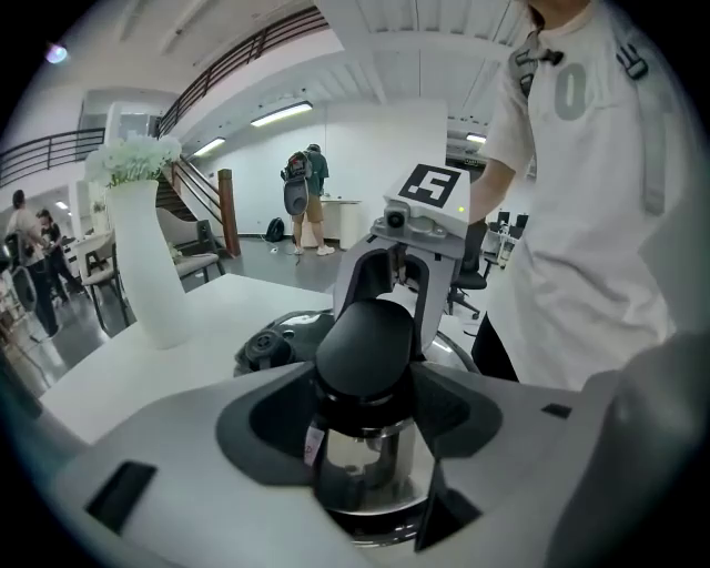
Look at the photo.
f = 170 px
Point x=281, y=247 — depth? About 2.74 m from the camera.
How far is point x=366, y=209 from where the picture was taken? It's roughly 2.66 m from the lens.
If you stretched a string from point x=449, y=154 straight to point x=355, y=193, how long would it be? About 3.06 m, straight-line.
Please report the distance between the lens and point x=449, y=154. 3.34 m, roughly.
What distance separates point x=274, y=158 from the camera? Maybe 2.59 m.
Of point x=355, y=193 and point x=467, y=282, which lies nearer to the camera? I'd say point x=467, y=282.
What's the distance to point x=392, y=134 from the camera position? It's about 2.07 m away.
